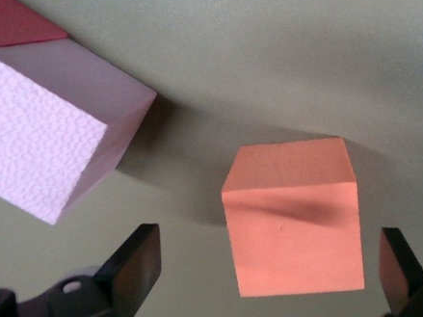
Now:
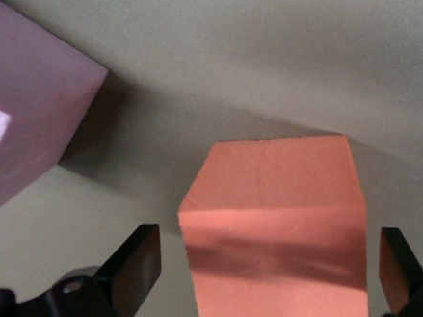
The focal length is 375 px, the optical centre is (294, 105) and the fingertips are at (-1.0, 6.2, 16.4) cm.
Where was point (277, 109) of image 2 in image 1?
[288, 118]
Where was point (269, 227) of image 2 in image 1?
[288, 201]
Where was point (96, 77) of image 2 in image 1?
[150, 98]
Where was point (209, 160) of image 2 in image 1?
[238, 159]
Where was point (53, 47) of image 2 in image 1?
[119, 77]
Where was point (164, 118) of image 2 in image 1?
[200, 129]
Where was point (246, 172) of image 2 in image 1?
[267, 165]
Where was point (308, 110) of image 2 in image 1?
[312, 118]
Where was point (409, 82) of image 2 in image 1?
[389, 94]
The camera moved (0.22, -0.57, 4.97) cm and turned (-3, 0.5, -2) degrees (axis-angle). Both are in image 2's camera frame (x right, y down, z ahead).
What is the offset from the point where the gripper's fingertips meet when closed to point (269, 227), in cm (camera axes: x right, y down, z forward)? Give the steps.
In image 1: (288, 201)
Lens distortion: small
With the camera's turn undone = (288, 201) rotated by (3, -0.5, 2) degrees = (282, 180)
Parallax in y = 180 - 227 = -47 px
Pixels from centre = 180 - 105 = 75 px
Depth = (focal length * move down - pixels from centre * move ahead) / parallax = (375 * (-0.57) - 75 * 4.97) / (-47) = (-213.75 - 372.75) / (-47) = -586.5 / (-47) = 12.5 cm
Right of the camera = (x - centre x) * depth / focal length = (269 - 294) * 12.5 / 375 = -0.8 cm
Down from the camera = (y - centre y) * depth / focal length = (227 - 105) * 12.5 / 375 = 4.1 cm
Offset = (right, down, depth) - fingertips = (-0.8, 4.1, 12.5) - (-1.0, 6.2, 16.4) = (0.2, -2.1, -3.9) cm
Between the fingers? no
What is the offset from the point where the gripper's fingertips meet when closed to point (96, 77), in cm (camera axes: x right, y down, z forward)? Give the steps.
In image 1: (150, 98)
Lens distortion: small
With the camera's turn undone = (150, 98) rotated by (3, -0.5, 2) degrees = (147, 73)
Parallax in x = 147 - 96 = 51 px
Pixels from centre = 147 - 294 = -147 px
Depth = (focal length * move right - pixels from centre * move ahead) / parallax = (375 * 0.22 - (-147) * 4.97) / 51 = (82.5 - (-730.59)) / 51 = 813.09 / 51 = 15.9 cm
Right of the camera = (x - centre x) * depth / focal length = (96 - 294) * 15.9 / 375 = -8.4 cm
Down from the camera = (y - centre y) * depth / focal length = (77 - 105) * 15.9 / 375 = -1.2 cm
Offset = (right, down, depth) - fingertips = (-8.4, -1.2, 15.9) - (-1.0, 6.2, 16.4) = (-7.4, -7.4, -0.5) cm
Between the fingers? no
